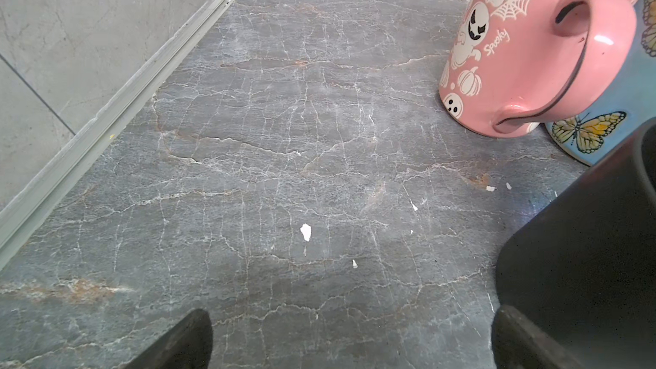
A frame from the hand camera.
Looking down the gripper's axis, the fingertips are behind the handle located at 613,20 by 7cm.
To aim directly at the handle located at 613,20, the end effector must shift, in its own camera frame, up.
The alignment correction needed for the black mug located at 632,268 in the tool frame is 9cm right and 2cm up.
